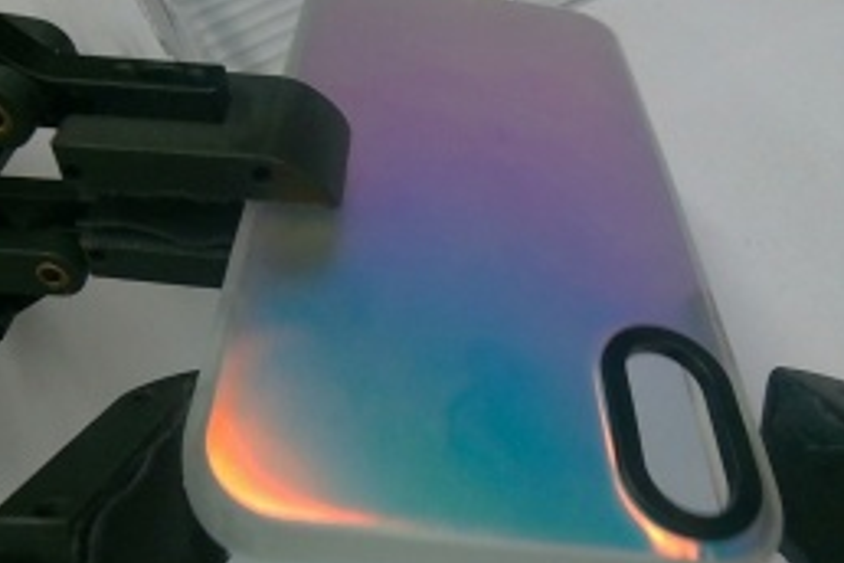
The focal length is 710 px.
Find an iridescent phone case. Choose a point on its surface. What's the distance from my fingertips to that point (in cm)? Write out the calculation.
Where the fingertips would meet: pixel (483, 404), depth ≈ 11.2 cm
Iridescent phone case: pixel (417, 427), depth ≈ 7.4 cm
Ahead = object depth − fingertip depth = 7.4 − 11.2 = -3.8 cm
Right of the fingertips ≈ -1.0 cm
Down from the fingertips ≈ 0.0 cm
Total distance = √(ahead² + right² + down²) = √((-3.8)² + (-1.0)² + 0.0²) = 3.9 cm
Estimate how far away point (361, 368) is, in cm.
9.2
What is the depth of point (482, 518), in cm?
7.9
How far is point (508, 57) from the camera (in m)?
0.138
